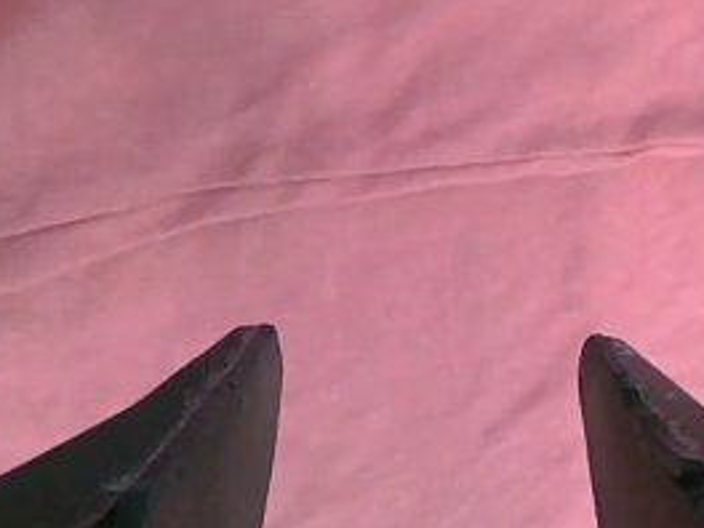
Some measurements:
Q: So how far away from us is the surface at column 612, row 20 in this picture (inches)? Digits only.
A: 9.5
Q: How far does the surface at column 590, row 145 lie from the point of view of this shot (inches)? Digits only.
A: 9.9
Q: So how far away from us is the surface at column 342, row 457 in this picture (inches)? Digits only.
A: 10.5
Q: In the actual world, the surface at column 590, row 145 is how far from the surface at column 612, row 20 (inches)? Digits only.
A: 1.2
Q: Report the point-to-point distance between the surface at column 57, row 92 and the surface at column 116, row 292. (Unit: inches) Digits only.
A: 1.8
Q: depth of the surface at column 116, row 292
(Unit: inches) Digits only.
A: 9.4
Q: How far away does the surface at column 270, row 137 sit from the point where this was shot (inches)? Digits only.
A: 9.3
